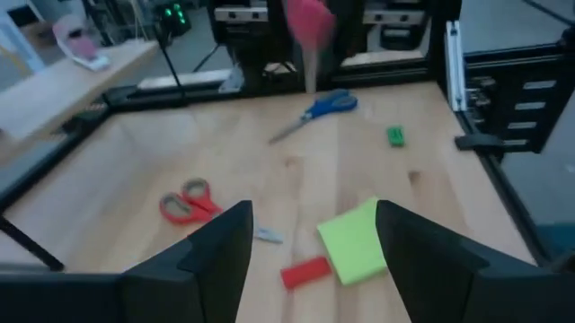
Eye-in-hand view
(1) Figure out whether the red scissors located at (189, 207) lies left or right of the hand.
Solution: Left
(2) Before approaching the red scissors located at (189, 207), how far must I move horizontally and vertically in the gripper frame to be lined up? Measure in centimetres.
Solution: Left 14.8 centimetres; down 13.5 centimetres
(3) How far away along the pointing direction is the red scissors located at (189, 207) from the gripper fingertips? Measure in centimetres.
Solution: ~25.4 centimetres
